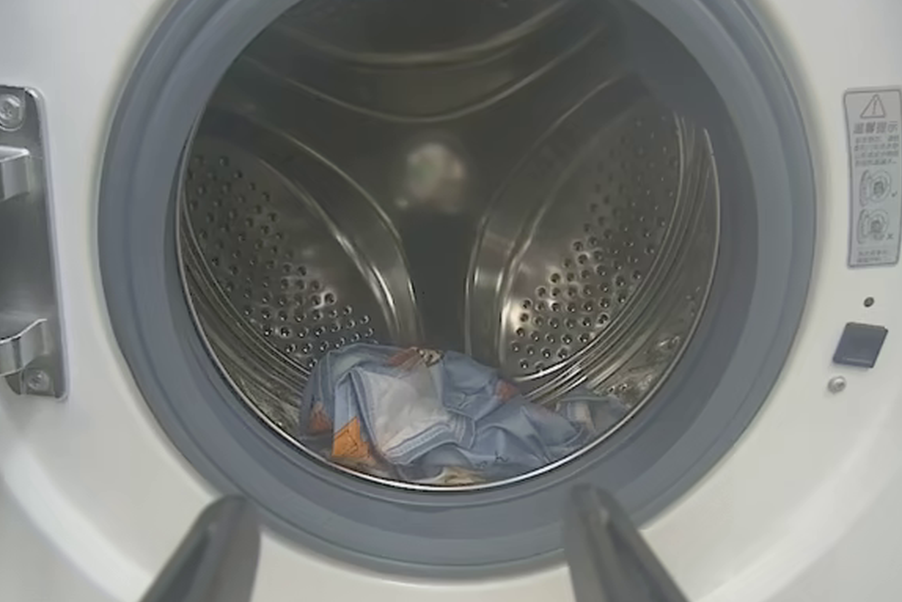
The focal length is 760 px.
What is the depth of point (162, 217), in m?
0.326
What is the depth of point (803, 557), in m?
0.410
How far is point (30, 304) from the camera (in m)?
0.332
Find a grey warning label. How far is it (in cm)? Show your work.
Position in the image: (876, 106)
Endpoints: (873, 90), (879, 266)
Size in pixels = sqrt((879 - 873)^2 + (266 - 90)^2) = 176 px
Real size: about 8.0 cm
Distance = focal length * real size / size in pixels = 760 * 8.0 / 176 = 34.5 cm
